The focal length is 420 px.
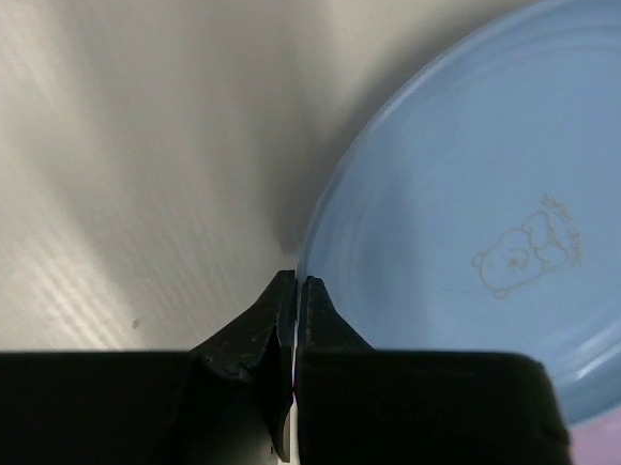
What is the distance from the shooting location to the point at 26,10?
0.332ft

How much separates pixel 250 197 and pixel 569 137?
0.394 ft

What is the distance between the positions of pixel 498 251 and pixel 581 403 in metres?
0.116

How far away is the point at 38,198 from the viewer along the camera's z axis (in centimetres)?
12.3

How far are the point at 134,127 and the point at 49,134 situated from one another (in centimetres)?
2.2

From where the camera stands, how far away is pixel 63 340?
148mm

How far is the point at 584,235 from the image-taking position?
17.9cm

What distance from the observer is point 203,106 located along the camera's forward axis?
0.404 ft

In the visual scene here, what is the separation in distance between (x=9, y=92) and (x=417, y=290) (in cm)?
15.0

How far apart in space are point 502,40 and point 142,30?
4.18 inches

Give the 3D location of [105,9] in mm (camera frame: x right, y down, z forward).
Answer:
(-51, -56, 105)

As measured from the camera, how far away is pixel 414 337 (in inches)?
7.23

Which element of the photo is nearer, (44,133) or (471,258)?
(44,133)

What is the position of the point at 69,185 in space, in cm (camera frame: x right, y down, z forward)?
(-7.1, -1.4, 12.3)

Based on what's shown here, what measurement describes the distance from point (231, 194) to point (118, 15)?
0.191ft

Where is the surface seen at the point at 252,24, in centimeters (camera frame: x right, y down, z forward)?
(-1.6, -5.8, 11.6)

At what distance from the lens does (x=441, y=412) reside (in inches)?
1.22

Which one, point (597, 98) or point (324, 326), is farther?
point (597, 98)

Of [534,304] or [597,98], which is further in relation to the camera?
[534,304]

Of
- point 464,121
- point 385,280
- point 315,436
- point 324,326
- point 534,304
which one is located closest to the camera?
point 315,436

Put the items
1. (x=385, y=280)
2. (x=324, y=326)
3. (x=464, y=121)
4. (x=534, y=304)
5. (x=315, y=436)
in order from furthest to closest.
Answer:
(x=534, y=304) > (x=385, y=280) > (x=464, y=121) > (x=324, y=326) > (x=315, y=436)

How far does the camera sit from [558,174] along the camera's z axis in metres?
0.162

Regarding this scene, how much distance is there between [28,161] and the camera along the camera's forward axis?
0.117 meters
